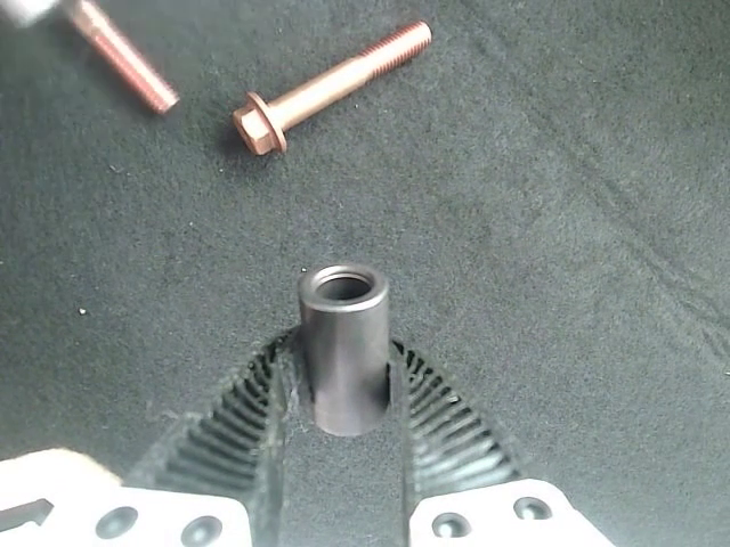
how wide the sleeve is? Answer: 0.019 metres.
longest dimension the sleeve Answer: 0.041 metres.
